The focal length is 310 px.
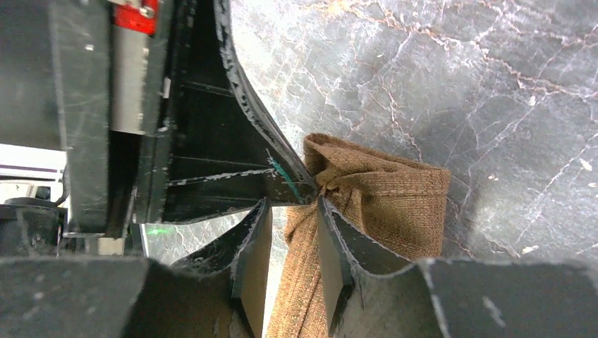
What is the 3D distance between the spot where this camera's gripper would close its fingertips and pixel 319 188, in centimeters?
2.0

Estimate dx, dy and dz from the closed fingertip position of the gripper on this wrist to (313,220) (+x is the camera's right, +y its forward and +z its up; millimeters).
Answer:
(10, 20, -11)

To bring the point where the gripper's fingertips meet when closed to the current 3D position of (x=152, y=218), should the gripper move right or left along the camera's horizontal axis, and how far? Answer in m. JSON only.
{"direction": "left", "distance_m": 0.055}

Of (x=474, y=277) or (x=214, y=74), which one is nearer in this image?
(x=474, y=277)

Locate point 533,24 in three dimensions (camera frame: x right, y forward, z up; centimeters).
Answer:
(9.6, 12.3, 6.0)

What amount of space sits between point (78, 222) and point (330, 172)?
0.107m

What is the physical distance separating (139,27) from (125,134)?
1.38 inches

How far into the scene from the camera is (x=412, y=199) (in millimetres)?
136

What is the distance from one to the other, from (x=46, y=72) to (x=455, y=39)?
0.159 m

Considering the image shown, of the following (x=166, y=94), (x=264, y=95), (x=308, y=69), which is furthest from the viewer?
(x=264, y=95)

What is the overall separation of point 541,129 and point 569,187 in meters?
0.024

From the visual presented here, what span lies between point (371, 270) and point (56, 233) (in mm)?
385

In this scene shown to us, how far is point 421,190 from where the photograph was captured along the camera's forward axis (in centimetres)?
13.4

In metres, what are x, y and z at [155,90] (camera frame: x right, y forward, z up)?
(-0.037, 0.078, 0.021)

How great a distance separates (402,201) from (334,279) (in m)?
0.071

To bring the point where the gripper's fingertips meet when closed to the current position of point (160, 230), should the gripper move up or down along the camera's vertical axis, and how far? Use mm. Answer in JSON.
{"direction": "down", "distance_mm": 53}

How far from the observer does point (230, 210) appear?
14.2cm

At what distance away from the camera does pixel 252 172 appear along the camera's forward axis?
0.136 m

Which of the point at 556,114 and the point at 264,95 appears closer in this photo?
the point at 556,114

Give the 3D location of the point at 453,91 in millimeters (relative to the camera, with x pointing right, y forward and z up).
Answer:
(73, 142, 37)

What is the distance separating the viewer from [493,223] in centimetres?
12.6

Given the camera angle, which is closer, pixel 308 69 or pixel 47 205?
pixel 308 69

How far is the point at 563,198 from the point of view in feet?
0.365

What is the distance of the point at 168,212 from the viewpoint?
0.410ft

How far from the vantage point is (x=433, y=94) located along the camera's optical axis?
0.487 feet

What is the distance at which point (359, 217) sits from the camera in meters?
0.151

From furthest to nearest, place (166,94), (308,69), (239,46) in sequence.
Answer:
(239,46)
(308,69)
(166,94)
